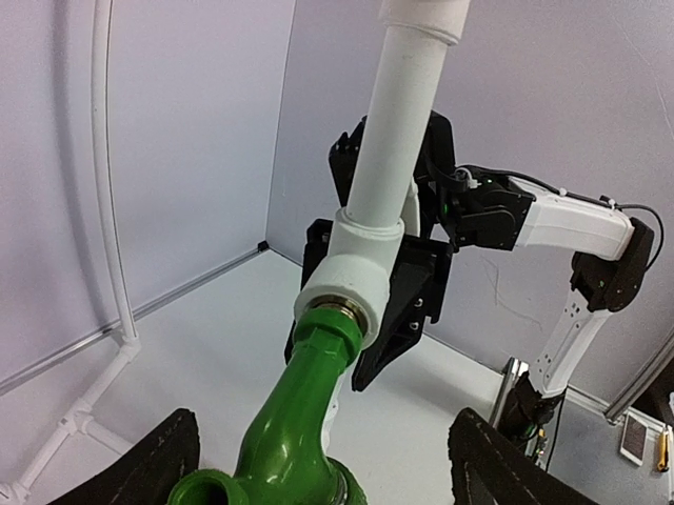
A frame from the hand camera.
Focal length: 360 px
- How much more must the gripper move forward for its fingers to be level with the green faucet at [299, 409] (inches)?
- 0.3 inches
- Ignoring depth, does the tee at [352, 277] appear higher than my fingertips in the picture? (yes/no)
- yes
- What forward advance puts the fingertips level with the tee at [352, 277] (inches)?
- 2.6 inches
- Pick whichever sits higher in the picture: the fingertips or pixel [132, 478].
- the fingertips
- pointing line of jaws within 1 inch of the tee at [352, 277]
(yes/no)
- yes
